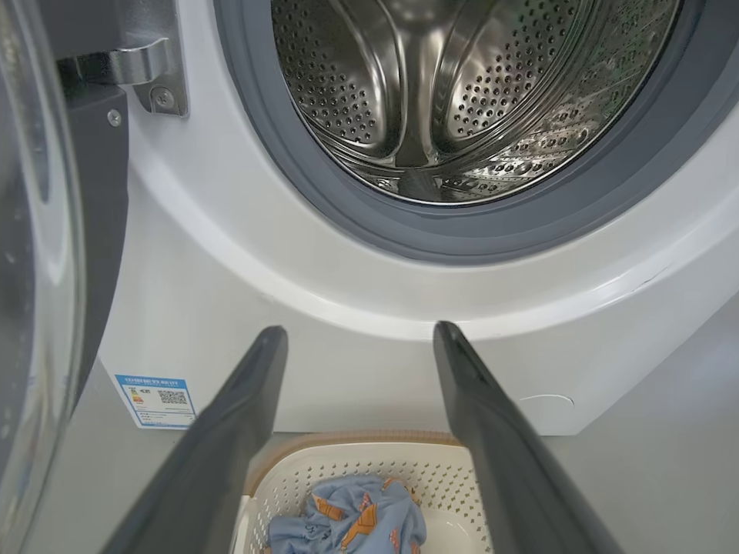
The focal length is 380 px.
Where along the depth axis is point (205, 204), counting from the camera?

Estimated at 0.255 metres.

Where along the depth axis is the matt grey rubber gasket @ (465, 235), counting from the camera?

Estimated at 0.311 metres.

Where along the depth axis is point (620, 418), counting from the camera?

Estimated at 0.591 metres.

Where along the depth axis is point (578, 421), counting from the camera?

Estimated at 0.521 metres.

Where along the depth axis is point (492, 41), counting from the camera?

Estimated at 0.467 metres.

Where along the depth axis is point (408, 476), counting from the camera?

Estimated at 0.407 metres.

